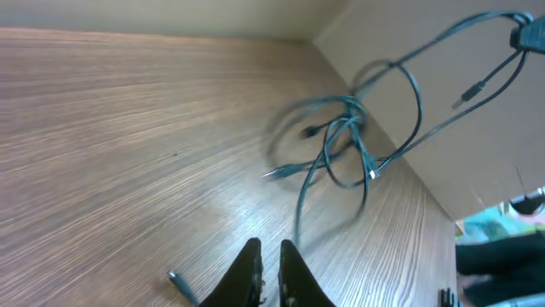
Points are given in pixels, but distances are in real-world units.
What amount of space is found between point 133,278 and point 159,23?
1.290 ft

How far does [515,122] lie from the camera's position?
761 millimetres

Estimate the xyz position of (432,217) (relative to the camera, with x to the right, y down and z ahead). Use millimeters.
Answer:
(474, 187, 816)

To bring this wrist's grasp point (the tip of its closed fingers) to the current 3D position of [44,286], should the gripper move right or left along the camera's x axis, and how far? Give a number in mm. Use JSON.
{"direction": "left", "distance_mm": 174}

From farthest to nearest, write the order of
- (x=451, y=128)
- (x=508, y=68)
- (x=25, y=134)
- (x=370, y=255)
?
(x=451, y=128)
(x=508, y=68)
(x=370, y=255)
(x=25, y=134)

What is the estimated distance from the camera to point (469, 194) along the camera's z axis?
876mm

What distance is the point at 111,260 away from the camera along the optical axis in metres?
0.247

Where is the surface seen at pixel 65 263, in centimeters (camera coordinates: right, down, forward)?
(-17.1, 9.0, 22.5)

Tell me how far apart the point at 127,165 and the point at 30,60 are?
0.154m

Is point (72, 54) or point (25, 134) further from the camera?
point (72, 54)

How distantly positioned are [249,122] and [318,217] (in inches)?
8.01

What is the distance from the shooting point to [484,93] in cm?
77.8

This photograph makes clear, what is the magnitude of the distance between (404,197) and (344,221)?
0.337 m

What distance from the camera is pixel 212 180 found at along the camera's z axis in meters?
0.368

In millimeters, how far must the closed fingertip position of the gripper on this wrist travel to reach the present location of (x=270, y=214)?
313

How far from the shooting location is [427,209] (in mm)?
830

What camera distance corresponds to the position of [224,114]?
0.456 m

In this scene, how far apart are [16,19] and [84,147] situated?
174mm

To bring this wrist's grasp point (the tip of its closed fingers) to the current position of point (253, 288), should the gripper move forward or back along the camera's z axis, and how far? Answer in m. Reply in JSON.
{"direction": "back", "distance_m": 0.025}

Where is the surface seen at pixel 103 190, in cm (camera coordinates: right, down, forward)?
(-16.9, 3.6, 27.4)

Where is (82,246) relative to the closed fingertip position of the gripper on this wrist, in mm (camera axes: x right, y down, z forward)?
(-166, 46, 143)

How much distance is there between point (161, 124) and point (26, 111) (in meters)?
0.134

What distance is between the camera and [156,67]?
41.2 cm

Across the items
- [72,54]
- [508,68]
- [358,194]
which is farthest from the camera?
[508,68]

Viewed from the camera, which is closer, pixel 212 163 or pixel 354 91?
pixel 212 163

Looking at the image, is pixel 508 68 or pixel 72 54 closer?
pixel 72 54

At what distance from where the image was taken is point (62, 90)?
30.1cm
